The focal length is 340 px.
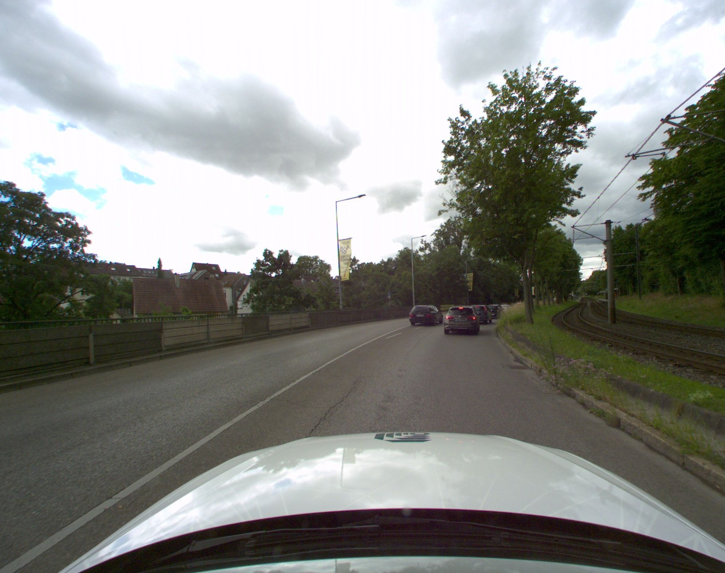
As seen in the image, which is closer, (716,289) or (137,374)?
(137,374)

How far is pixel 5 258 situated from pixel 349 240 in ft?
64.0

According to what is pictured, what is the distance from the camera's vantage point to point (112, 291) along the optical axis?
16.8 metres

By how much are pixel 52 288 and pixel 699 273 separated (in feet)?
140

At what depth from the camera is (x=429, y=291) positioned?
60517 millimetres

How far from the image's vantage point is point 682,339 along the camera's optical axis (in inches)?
438

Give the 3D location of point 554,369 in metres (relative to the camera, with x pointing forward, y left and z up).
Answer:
(6.05, -3.73, -1.57)

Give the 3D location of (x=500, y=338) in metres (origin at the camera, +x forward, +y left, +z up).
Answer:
(14.44, -6.26, -2.30)

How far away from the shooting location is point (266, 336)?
616 inches

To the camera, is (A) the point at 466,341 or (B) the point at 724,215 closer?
(A) the point at 466,341

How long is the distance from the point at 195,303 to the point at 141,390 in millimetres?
49352

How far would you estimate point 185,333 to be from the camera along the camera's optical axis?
38.4 ft

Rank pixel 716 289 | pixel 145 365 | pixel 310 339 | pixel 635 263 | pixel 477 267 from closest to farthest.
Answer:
1. pixel 145 365
2. pixel 310 339
3. pixel 716 289
4. pixel 635 263
5. pixel 477 267

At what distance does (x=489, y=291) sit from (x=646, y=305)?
44.6 m

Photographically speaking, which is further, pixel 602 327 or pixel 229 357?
pixel 602 327

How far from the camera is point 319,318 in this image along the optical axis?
22.2 m

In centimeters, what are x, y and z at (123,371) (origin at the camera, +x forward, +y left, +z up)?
(845, 555, -199)

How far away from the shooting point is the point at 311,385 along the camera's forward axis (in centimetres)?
655

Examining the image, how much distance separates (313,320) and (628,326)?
18.5 meters

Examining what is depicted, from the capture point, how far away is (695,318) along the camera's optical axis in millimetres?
20009

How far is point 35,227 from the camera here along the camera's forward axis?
1612 cm

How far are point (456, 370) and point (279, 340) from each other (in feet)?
31.7

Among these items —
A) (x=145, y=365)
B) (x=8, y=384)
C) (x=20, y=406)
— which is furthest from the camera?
(x=145, y=365)
